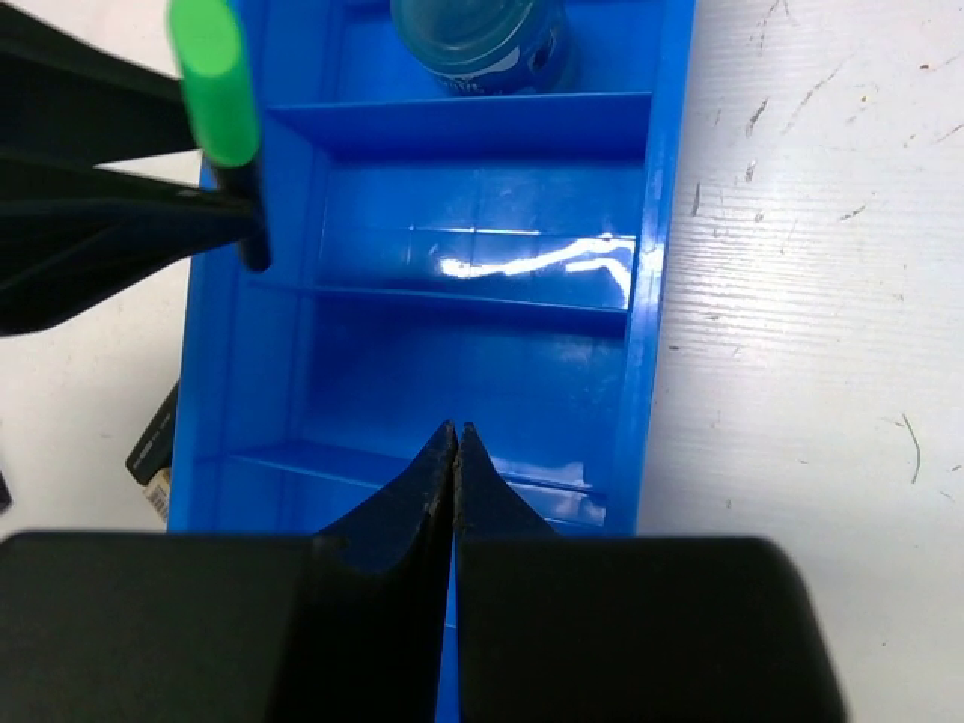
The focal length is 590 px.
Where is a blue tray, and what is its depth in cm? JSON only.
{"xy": [467, 271], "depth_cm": 30.1}
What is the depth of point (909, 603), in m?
0.241
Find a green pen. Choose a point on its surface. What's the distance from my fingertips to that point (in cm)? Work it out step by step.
Where the fingertips would meet: at (457, 436), depth: about 14.9 cm
Green pen: at (205, 30), depth: about 13.2 cm
Forward = object depth - fingertip depth = 13.2 - 14.9 = -1.7 cm
Right of the fingertips: about -5.6 cm
Down from the fingertips: about -9.3 cm
Straight-line distance = sqrt(forward^2 + right^2 + down^2) = sqrt((-1.7)^2 + (-5.6)^2 + (-9.3)^2) = 11.0 cm
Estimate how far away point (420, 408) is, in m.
0.309
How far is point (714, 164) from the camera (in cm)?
26.7
